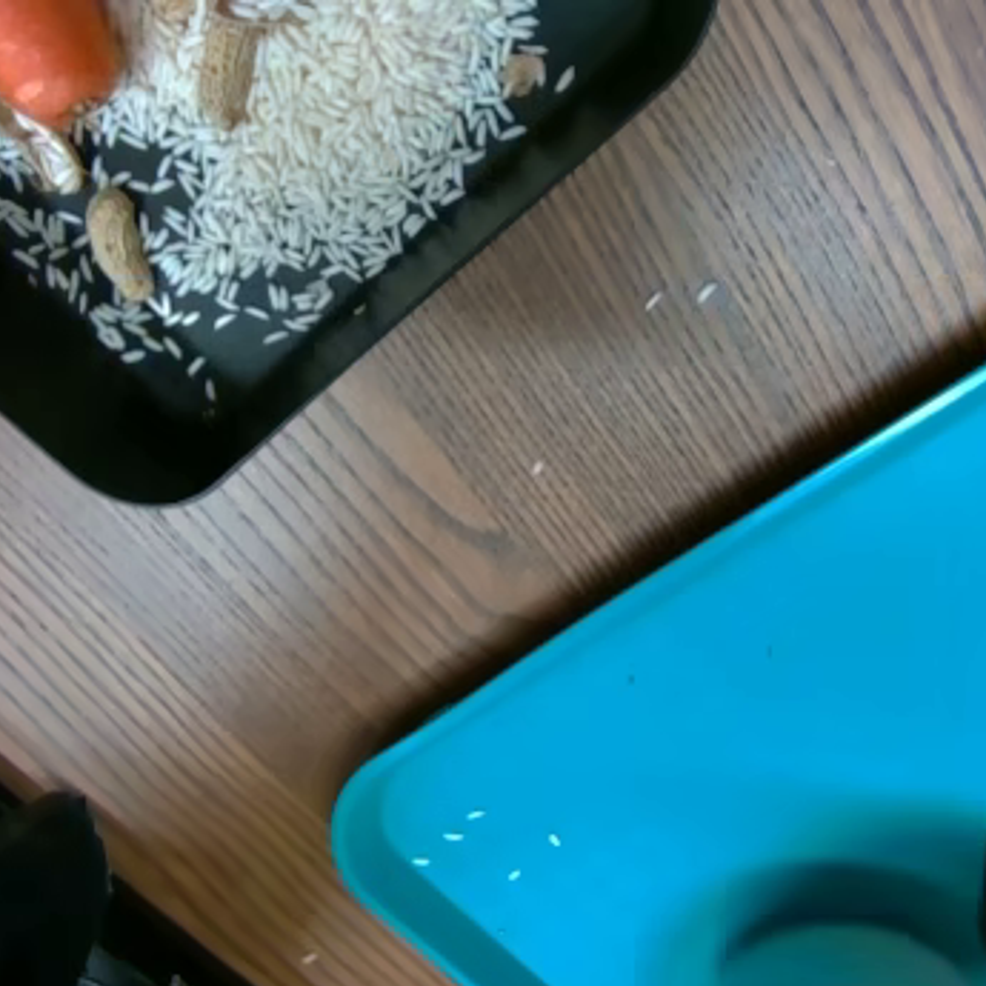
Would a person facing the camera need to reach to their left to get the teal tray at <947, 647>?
yes

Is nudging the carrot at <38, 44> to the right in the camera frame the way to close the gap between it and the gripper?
yes

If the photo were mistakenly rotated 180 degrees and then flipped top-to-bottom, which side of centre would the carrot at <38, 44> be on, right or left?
right

